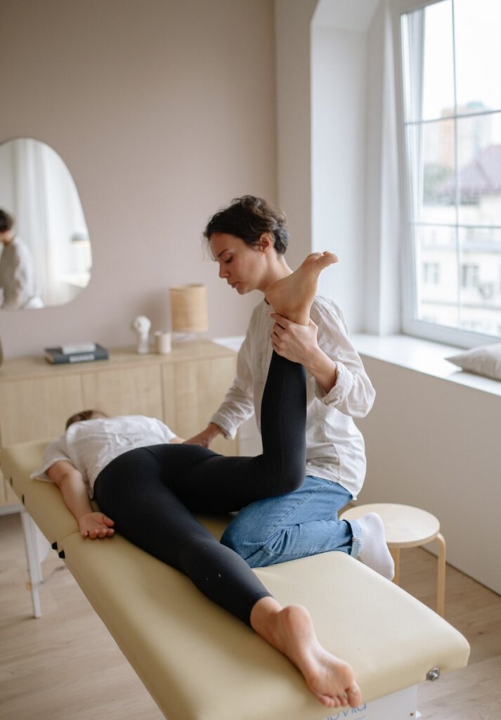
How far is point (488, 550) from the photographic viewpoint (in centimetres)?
257

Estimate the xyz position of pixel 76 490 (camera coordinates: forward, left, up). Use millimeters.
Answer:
(2025, 469, -352)

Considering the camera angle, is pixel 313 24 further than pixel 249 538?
Yes

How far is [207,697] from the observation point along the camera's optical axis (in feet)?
3.94

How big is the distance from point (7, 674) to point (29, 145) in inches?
82.5

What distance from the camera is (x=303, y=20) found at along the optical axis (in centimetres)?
328

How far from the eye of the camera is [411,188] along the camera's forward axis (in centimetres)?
335

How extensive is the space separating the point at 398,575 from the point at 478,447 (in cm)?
59

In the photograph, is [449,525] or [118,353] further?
[118,353]

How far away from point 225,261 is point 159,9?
1.83 m

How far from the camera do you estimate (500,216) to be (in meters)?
2.87

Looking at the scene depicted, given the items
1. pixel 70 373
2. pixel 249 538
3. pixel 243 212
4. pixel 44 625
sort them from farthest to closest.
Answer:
pixel 70 373
pixel 44 625
pixel 243 212
pixel 249 538

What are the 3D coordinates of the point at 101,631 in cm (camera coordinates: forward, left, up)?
(240, 48, -87)

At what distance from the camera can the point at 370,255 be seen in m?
3.53

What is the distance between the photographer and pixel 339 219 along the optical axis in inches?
136

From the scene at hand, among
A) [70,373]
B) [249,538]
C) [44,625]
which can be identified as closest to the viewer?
[249,538]

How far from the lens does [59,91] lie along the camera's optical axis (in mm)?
3197

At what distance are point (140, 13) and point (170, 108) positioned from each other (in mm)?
412

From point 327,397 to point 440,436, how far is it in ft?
3.67

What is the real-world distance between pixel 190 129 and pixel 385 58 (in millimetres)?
928

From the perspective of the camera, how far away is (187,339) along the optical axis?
3.58 metres

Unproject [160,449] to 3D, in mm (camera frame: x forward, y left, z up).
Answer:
(2020, 242, -241)
